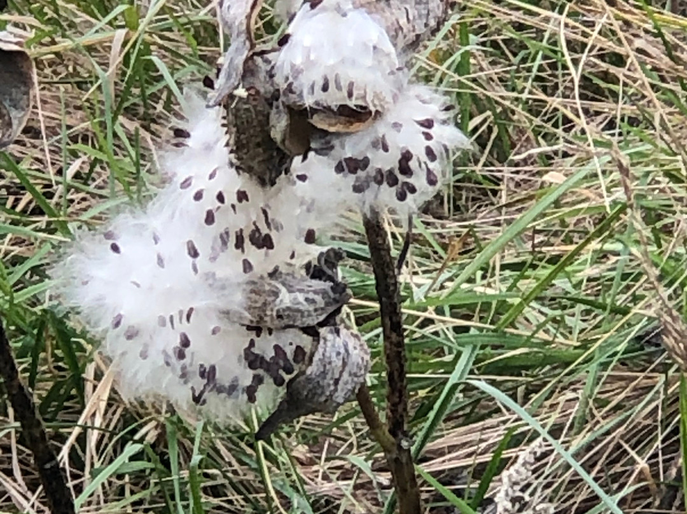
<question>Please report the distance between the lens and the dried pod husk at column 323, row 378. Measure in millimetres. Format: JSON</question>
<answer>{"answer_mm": 692}</answer>
